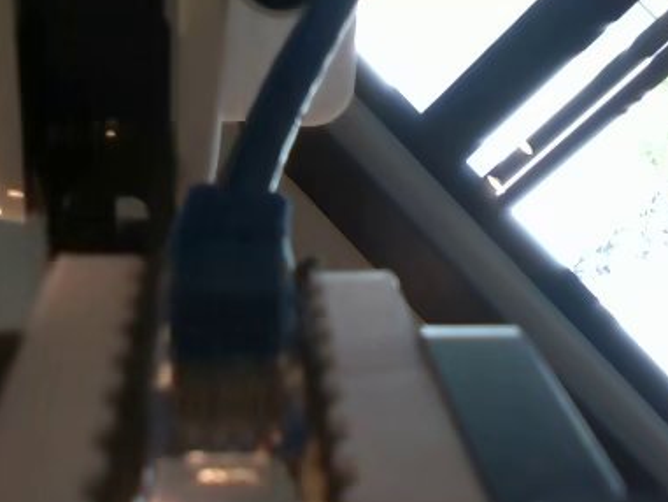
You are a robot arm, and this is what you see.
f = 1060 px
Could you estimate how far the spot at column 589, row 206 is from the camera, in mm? 2461 mm, roughly.
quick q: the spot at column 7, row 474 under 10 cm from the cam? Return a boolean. True
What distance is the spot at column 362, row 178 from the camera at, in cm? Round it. 224 cm, roughly.
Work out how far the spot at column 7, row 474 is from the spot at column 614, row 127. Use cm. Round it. roughly 247 cm
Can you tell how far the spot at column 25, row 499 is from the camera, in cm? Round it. Its depth is about 6 cm.
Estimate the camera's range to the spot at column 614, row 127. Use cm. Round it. Its depth is about 243 cm.
